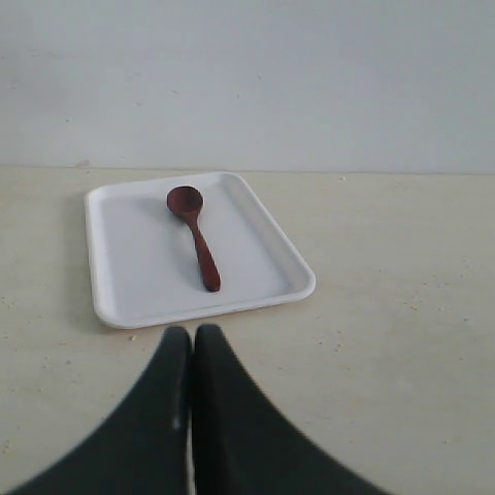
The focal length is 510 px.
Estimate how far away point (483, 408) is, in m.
0.344
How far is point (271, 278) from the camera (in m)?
0.470
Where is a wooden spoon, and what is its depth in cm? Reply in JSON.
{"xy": [196, 233], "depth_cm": 52.8}
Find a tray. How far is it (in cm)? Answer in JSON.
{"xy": [137, 259], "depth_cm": 50.1}
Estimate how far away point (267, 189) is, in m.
0.632
